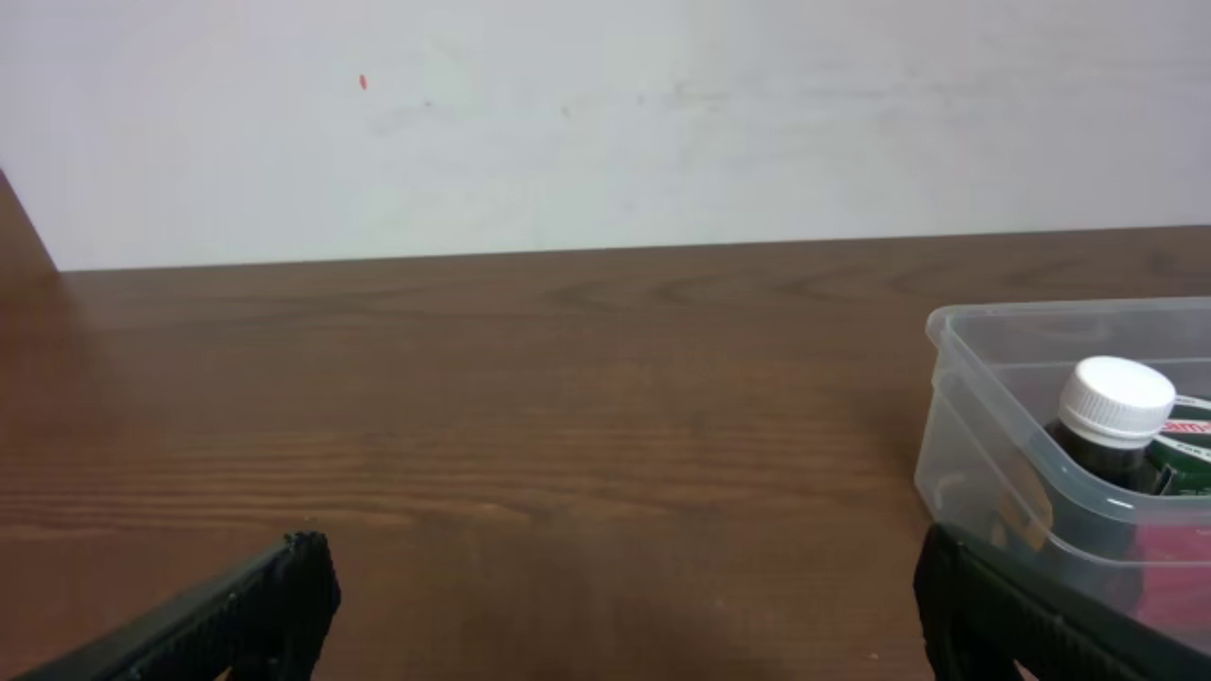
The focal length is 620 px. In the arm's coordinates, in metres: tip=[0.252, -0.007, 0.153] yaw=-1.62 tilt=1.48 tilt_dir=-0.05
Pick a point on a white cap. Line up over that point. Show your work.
White cap: pixel (1117, 400)
Going straight down, the gripper lands: below the picture
Gap right in the picture ≈ 0.172 m
Gap up in the picture ≈ 0.103 m
Picture right, in the arm's axes = (cos(yaw), sin(yaw)) = (cos(-1.62), sin(-1.62)) = (-0.049, -0.999)
Picture up, in the arm's axes = (-sin(yaw), cos(yaw)) = (0.999, -0.049)
Move = gap right × picture right + gap up × picture up = 0.172 × (-0.049, -0.999) + 0.103 × (0.999, -0.049) = (0.094, -0.177) m
Target = tip + move = (0.252, -0.007) + (0.094, -0.177) = (0.346, -0.184) m
Distance to move = √(0.094² + (-0.177)²) = 0.200 m
Already lined up (within 0.02 m)? 0.200 ≥ 0.02, so no
